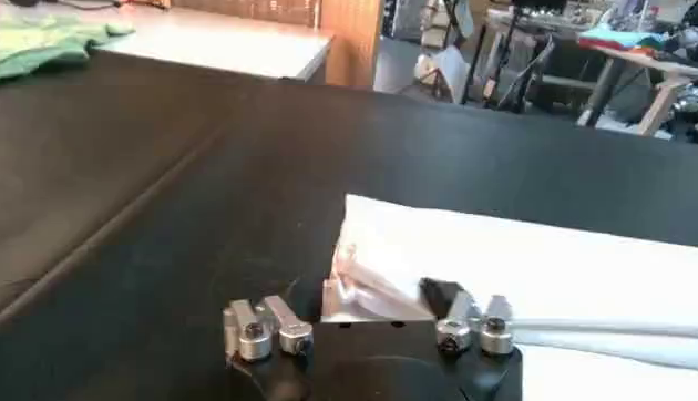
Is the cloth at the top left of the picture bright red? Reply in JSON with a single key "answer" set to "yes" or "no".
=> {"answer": "no"}
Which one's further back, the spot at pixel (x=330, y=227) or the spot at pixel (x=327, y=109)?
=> the spot at pixel (x=327, y=109)
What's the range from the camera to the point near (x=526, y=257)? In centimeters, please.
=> approximately 27.0 centimeters
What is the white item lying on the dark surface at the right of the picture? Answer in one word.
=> Cloth
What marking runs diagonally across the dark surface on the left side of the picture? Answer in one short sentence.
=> A raised crease or seam runs diagonally across it.
